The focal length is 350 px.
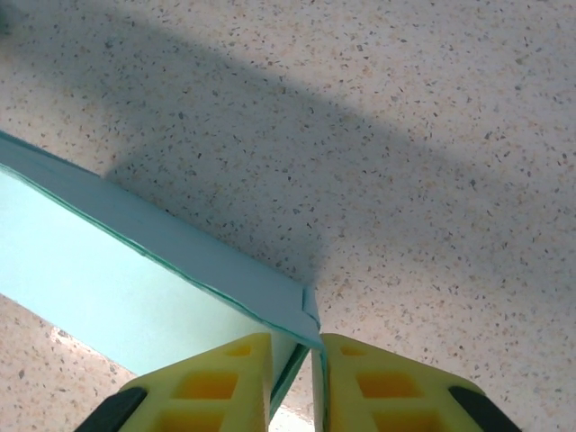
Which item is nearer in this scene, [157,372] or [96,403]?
[157,372]

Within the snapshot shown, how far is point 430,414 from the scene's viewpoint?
57mm

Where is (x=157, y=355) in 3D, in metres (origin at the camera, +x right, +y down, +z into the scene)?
(-0.046, 0.048, 0.123)

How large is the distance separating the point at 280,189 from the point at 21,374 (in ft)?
0.658

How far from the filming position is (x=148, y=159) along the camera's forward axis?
8.94 inches

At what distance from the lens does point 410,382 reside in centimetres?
6.7

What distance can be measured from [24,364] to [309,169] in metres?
0.218

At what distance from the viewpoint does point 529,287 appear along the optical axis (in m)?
0.211

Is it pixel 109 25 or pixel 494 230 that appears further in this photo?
pixel 109 25

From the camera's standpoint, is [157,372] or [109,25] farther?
[109,25]

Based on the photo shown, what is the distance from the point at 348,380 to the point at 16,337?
24.5cm

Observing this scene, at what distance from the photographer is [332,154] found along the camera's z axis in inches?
8.74

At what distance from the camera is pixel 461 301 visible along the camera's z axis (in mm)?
212

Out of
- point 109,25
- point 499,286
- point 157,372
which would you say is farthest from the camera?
point 109,25

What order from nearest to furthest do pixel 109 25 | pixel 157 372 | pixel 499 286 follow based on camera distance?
pixel 157 372 → pixel 499 286 → pixel 109 25

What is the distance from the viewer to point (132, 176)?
22.7 cm

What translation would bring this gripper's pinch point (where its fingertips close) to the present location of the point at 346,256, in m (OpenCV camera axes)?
(0.033, -0.012, 0.124)

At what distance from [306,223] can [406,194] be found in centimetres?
6.4

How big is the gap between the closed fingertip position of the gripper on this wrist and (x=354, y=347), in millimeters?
19

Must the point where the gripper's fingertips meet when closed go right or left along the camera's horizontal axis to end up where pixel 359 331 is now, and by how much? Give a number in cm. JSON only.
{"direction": "right", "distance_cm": 4.1}

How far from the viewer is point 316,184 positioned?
0.726 feet

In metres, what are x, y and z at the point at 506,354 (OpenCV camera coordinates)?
(0.129, 0.080, 0.208)

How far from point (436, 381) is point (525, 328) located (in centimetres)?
18.7

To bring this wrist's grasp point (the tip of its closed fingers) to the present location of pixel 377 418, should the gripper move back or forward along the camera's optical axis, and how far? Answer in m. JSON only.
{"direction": "back", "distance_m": 0.036}

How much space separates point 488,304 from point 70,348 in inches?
10.22

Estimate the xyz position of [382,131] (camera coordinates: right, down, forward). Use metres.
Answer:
(0.058, -0.055, 0.222)

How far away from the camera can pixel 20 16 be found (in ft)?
0.784
